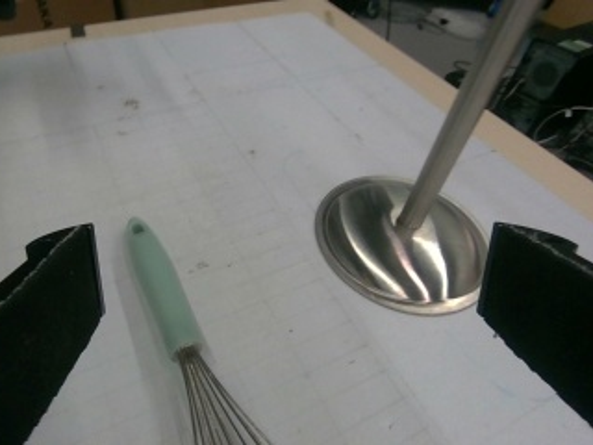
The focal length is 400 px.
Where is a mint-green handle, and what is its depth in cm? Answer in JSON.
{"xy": [154, 271], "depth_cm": 27.9}
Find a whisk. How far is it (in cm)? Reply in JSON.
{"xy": [223, 425], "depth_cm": 23.6}
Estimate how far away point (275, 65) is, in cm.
53.1
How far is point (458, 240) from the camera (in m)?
0.332
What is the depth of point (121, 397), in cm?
24.4
